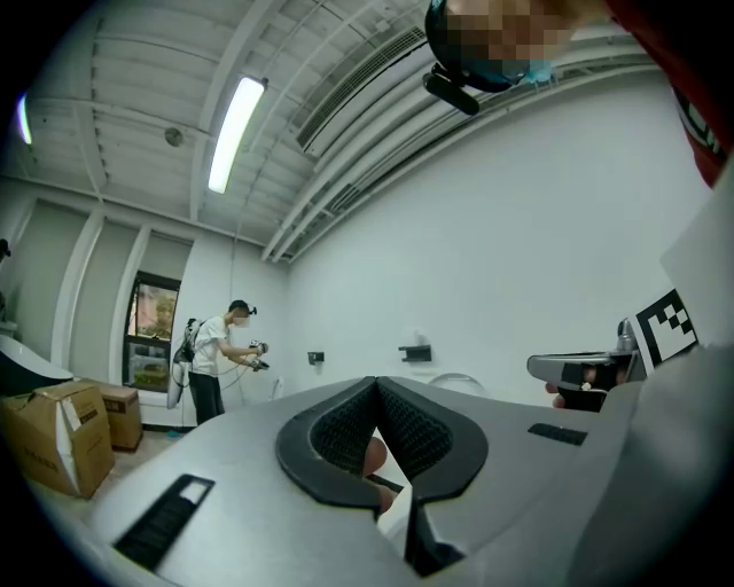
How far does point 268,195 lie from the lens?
1.70m

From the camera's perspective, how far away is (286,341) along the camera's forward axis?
224.9 centimetres

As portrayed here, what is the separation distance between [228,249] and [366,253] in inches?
81.32

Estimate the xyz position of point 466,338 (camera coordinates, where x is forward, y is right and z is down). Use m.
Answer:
(0.826, 0.499, 0.248)

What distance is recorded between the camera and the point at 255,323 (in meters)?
2.06

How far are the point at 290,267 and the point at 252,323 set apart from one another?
1.03m

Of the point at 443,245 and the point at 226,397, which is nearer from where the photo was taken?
the point at 443,245

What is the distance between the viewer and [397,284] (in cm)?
118.5

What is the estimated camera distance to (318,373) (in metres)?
1.62

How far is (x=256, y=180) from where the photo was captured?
57.35 inches

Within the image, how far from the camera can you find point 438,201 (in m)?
1.07

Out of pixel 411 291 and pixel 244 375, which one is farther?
pixel 244 375

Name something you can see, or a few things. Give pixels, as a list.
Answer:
- tube light (236, 132)

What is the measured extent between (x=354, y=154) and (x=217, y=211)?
76.32 inches

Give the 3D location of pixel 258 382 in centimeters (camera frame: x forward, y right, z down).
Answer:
(186.5, -145.4, 117.8)

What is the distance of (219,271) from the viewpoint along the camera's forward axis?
6.131 ft

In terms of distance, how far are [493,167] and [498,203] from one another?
0.29 metres

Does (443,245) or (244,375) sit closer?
(443,245)
